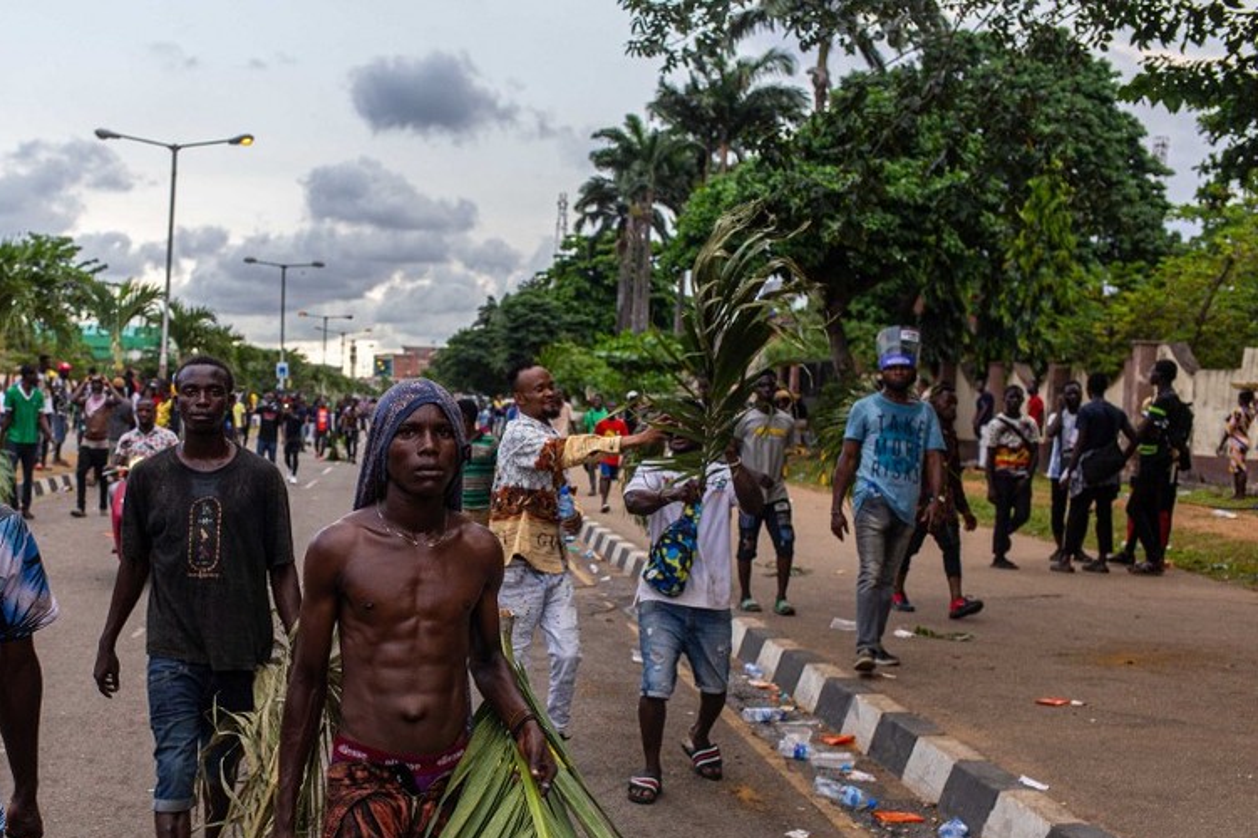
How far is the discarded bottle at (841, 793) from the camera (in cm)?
712.5
